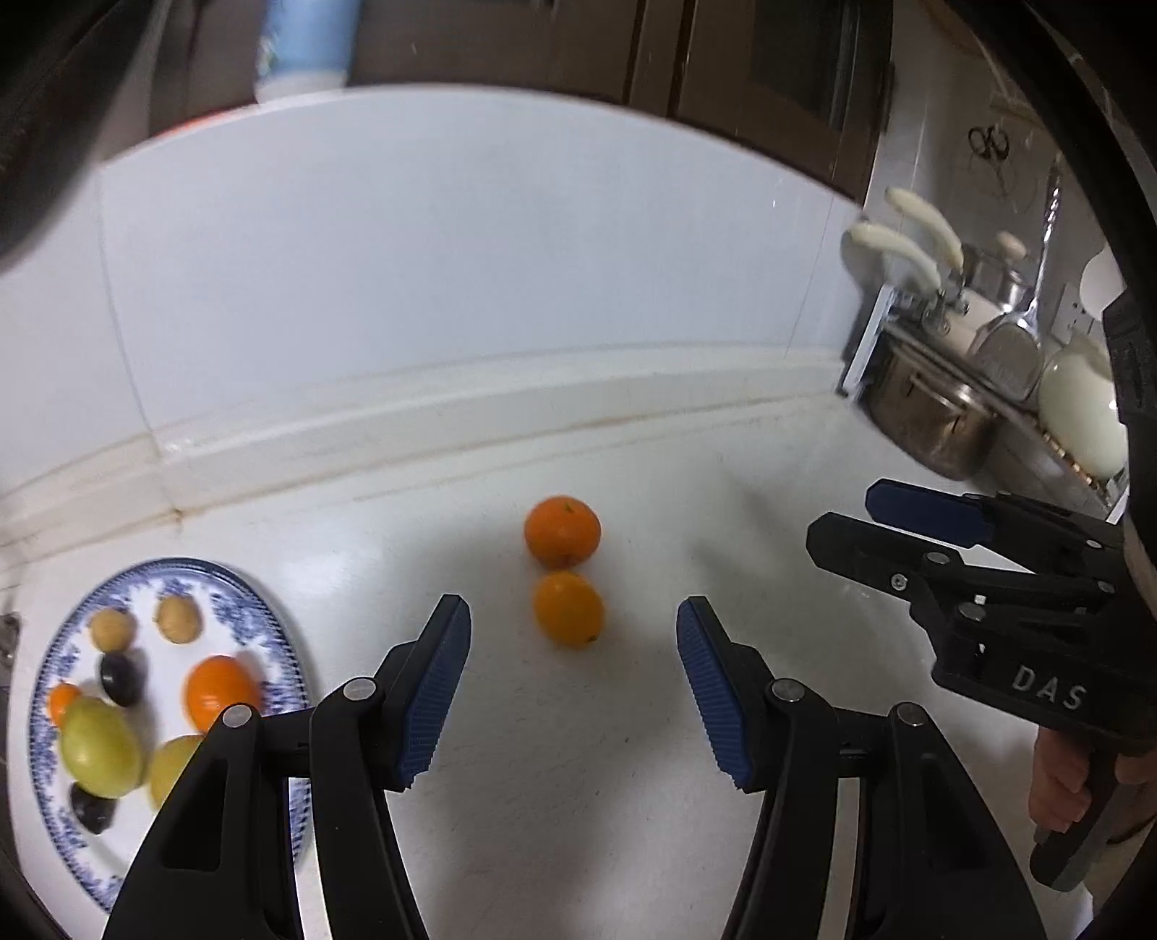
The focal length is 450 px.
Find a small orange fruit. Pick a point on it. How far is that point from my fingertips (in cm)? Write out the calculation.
Where the fingertips would meet: pixel (572, 606), depth ≈ 13.1 cm
Small orange fruit: pixel (560, 530), depth ≈ 23.1 cm
Forward = object depth − fingertip depth = 23.1 − 13.1 = 10.0 cm
Right of the fingertips ≈ -0.6 cm
Down from the fingertips ≈ -1.4 cm
Straight-line distance = √(forward² + right² + down²) = √(10.0² + (-0.6)² + (-1.4)²) = 10.1 cm
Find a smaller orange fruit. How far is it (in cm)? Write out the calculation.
Pixel: (568, 608)
Edge pixels: (568, 571), (568, 646)
Size in pixels = 646 − 571 = 75 px
Actual size ≈ 3.6 cm
Depth = focal length × actual size ÷ size in pixels = 450 × 3.6 ÷ 75 = 21.6 cm
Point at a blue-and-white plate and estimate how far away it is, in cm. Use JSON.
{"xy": [243, 627], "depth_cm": 17.1}
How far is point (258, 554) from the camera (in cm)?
21.8
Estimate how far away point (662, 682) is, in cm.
20.0
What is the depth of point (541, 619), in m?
0.203
